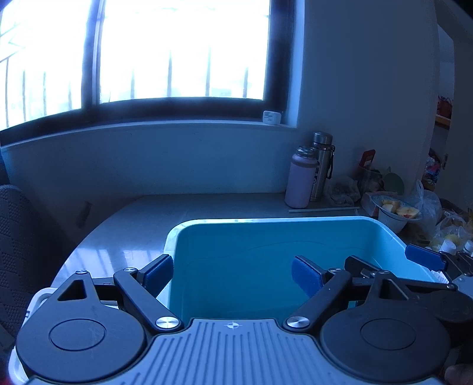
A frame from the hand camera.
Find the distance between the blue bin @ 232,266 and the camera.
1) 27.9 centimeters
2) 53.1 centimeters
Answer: 1
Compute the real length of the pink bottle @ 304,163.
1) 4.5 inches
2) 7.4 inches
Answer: 2
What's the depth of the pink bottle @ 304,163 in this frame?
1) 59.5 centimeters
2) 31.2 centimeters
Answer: 1
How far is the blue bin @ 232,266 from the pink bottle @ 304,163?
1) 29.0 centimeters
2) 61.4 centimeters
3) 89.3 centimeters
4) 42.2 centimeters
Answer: 4
